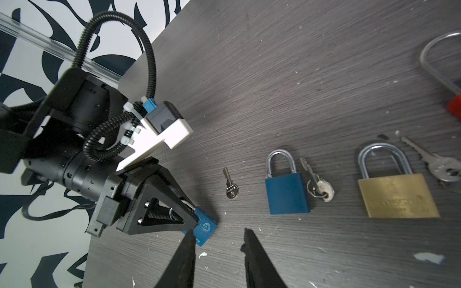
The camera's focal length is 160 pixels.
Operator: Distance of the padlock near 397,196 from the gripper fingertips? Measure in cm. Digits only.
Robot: 13.2
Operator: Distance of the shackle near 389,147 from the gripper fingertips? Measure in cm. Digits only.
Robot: 14.9
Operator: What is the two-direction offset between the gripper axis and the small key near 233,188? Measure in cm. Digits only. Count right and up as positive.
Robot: (1.9, -5.7)
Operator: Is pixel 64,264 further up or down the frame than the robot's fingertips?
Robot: down
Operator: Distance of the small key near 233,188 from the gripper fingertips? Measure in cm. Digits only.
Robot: 12.3
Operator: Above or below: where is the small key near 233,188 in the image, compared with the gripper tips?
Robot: above
